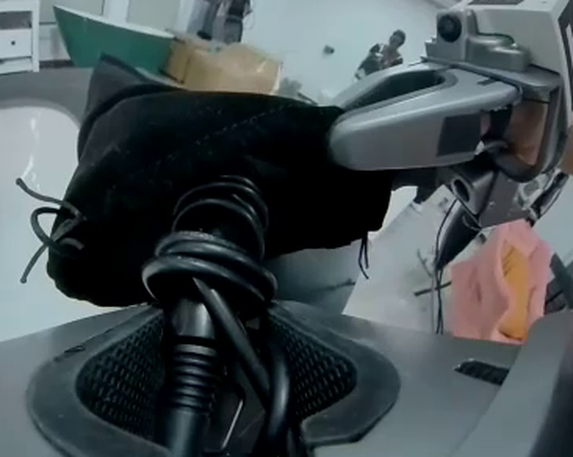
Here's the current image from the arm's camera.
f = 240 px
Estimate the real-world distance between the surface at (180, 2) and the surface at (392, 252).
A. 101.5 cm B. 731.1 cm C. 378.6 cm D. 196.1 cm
C. 378.6 cm
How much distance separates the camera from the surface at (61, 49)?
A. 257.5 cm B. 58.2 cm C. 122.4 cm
C. 122.4 cm
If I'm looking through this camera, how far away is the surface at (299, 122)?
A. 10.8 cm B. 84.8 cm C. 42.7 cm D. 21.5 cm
A. 10.8 cm
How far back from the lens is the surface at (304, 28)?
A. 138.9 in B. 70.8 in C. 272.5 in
A. 138.9 in
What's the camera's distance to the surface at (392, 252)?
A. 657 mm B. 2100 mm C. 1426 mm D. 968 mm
B. 2100 mm
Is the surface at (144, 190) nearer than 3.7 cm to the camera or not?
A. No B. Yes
A. No
